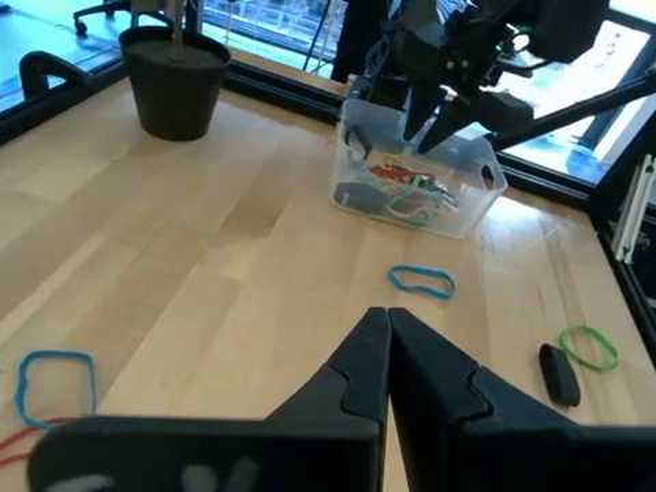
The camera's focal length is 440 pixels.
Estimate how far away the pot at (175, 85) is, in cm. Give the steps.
Actual span ≈ 11.4 cm
Edges: (155, 136), (177, 38)
Span in pixels = sqrt((177 - 155)^2 + (136 - 38)^2) = 100 px
Depth = focal length * actual span / span in pixels = 440 * 11.4 / 100 = 50.2 cm
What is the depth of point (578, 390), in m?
0.392
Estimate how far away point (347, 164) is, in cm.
48.6
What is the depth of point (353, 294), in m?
0.426
